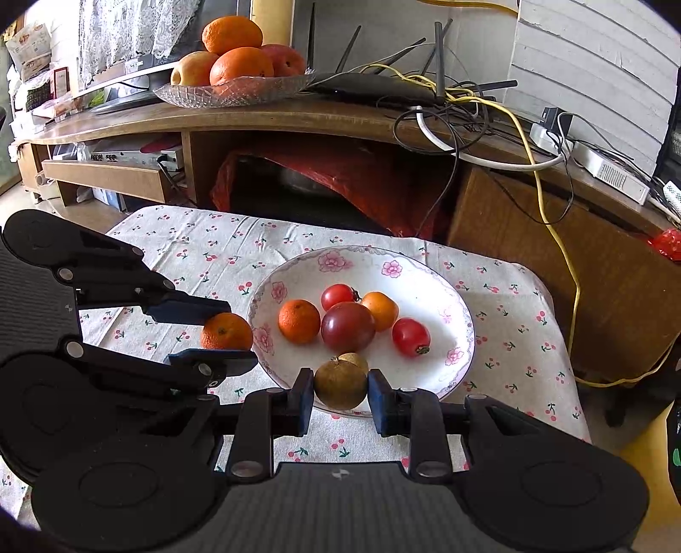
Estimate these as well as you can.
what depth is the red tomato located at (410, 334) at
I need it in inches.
9.2
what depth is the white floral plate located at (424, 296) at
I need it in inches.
11.2
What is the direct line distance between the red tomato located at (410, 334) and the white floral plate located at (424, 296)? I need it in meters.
0.063
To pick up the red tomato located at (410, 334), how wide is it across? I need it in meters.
0.030
